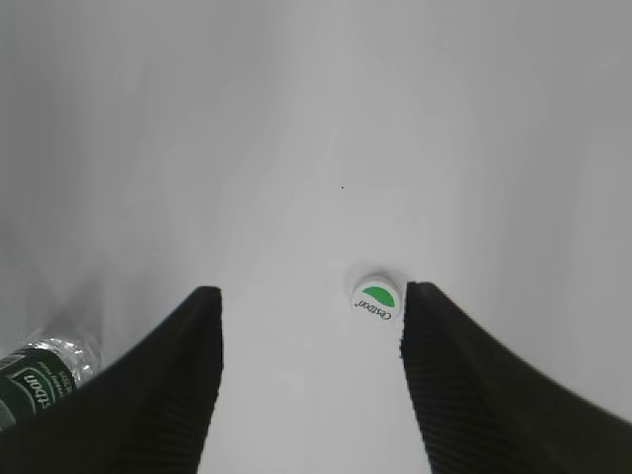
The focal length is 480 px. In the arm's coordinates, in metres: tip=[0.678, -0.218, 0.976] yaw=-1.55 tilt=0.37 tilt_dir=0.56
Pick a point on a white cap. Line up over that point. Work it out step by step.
White cap: pixel (376, 298)
Going straight down, the gripper lands at: (367, 225)
Error right in the picture ≈ 0.007 m
Error up in the picture ≈ -0.045 m
Picture right, in the arm's axes = (cos(yaw), sin(yaw)) = (cos(-1.55), sin(-1.55)) = (0.021, -1.000)
Picture up, in the arm's axes = (-sin(yaw), cos(yaw)) = (1.000, 0.021)
Move = error right × picture right + error up × picture up = 0.007 × (0.021, -1.000) + (-0.045) × (1.000, 0.021) = (-0.045, -0.008) m
Goal = tip + move = (0.678, -0.218) + (-0.045, -0.008) = (0.633, -0.226) m
Length of the move = √((-0.045)² + (-0.008)²) = 0.046 m
Lined up to begin with (within 0.02 m)? 0.046 ≥ 0.02, so no
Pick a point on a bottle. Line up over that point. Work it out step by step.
Bottle: pixel (53, 364)
Going straight down, the gripper lands at: (367, 225)
Error right in the picture ≈ -0.203 m
Error up in the picture ≈ -0.091 m
Picture right, in the arm's axes = (cos(yaw), sin(yaw)) = (cos(-1.55), sin(-1.55)) = (0.021, -1.000)
Picture up, in the arm's axes = (-sin(yaw), cos(yaw)) = (1.000, 0.021)
Move = error right × picture right + error up × picture up = -0.203 × (0.021, -1.000) + (-0.091) × (1.000, 0.021) = (-0.095, 0.201) m
Goal = tip + move = (0.678, -0.218) + (-0.095, 0.201) = (0.583, -0.017) m
Length of the move = √((-0.095)² + 0.201²) = 0.222 m
Lined up to begin with (within 0.02 m)? 0.222 ≥ 0.02, so no
